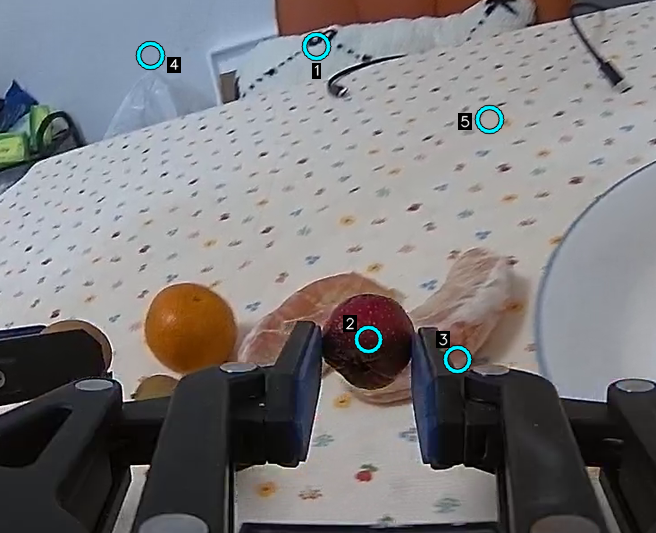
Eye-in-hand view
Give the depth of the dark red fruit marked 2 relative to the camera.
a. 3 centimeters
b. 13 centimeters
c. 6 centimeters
b.
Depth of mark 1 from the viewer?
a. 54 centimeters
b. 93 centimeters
b.
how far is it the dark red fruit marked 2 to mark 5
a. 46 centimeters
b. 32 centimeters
b.
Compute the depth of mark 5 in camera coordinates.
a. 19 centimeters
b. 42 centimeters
b.
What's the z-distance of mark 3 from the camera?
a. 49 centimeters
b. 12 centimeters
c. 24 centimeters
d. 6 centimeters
c.
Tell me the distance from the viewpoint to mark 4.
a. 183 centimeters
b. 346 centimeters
a.
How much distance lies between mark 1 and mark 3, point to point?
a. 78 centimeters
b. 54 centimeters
a.
